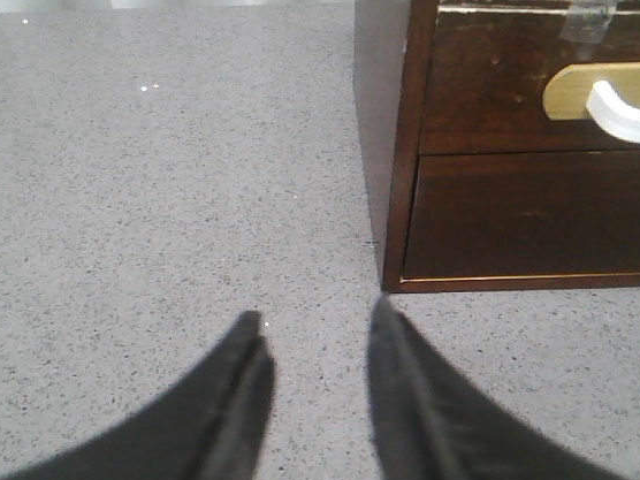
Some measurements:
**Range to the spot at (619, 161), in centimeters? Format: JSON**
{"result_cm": 29.3}

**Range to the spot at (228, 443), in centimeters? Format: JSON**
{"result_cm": 8.0}

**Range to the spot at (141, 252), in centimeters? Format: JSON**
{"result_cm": 40.3}

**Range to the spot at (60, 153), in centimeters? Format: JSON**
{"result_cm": 48.4}

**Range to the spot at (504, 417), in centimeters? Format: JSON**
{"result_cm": 8.3}

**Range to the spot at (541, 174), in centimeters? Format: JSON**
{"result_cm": 29.9}

